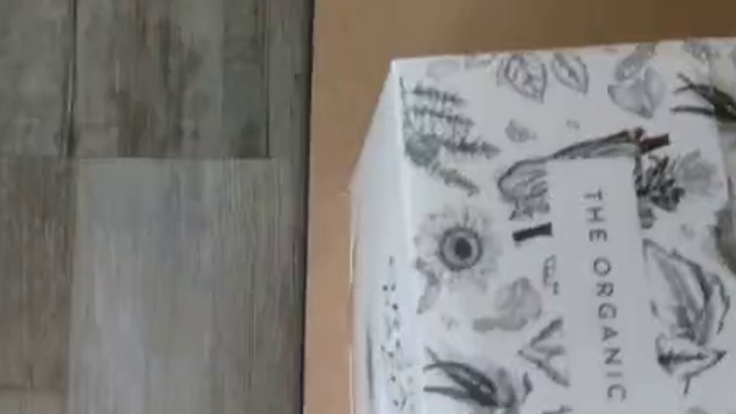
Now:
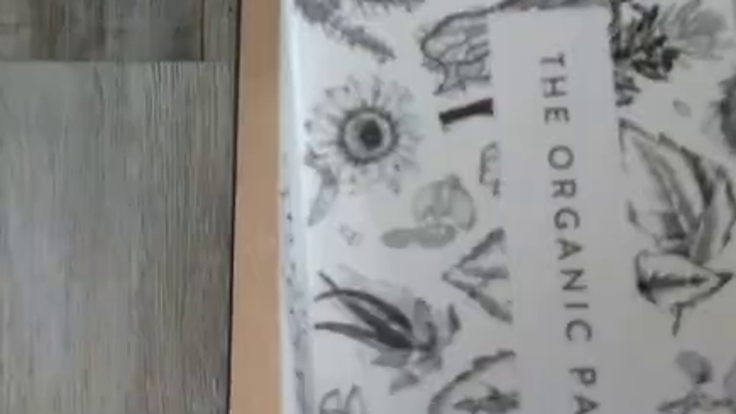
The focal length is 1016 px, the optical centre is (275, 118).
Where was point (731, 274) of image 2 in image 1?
[725, 352]
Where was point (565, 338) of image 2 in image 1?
[607, 398]
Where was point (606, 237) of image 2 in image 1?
[635, 324]
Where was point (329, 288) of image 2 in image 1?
[433, 361]
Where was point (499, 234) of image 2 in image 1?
[559, 322]
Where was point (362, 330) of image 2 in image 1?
[460, 392]
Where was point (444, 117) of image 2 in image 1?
[516, 236]
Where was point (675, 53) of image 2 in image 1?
[681, 191]
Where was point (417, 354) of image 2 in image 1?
[500, 409]
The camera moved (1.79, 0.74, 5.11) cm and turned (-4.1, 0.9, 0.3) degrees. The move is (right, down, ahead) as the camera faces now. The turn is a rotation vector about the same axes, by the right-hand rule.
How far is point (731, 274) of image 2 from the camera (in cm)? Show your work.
Same point in image 1: (725, 352)
Lens distortion: small
With the camera's turn undone = (725, 352) rotated by (4.1, -0.9, -0.3) degrees = (701, 273)
Disparity in x = 701 - 731 = -30 px
Pixels from centre = 701 - 275 = 426 px
Depth = (focal length * move right - pixels from centre * move ahead) / disparity = (1016 * 1.79 - 426 * 5.11) / (-30) = (1818.64 - 2176.86) / (-30) = -358.22 / (-30) = 11.9 cm
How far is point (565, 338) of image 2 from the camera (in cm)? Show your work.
Same point in image 1: (607, 398)
Lens distortion: small
With the camera's turn undone = (607, 398) rotated by (4.1, -0.9, -0.3) degrees = (585, 318)
Disparity in x = 585 - 565 = 20 px
Pixels from centre = 585 - 275 = 310 px
Depth = (focal length * move right - pixels from centre * move ahead) / disparity = (1016 * 1.79 - 310 * 5.11) / 20 = (1818.64 - 1584.1) / 20 = 234.54 / 20 = 11.7 cm
